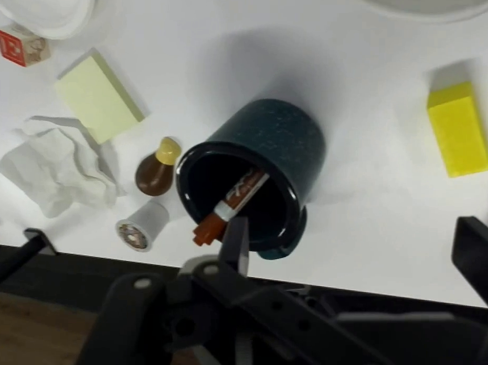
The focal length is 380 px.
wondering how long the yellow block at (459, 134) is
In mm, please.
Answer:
Roughly 64 millimeters at its longest.
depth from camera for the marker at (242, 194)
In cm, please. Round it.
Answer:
31 centimeters from the camera.
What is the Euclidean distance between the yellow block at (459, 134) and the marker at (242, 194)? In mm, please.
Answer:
164 millimeters or so.
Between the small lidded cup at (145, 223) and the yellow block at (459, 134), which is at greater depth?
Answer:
The small lidded cup is deeper.
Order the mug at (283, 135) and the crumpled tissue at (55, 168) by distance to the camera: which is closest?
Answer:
The mug is nearer the lens.
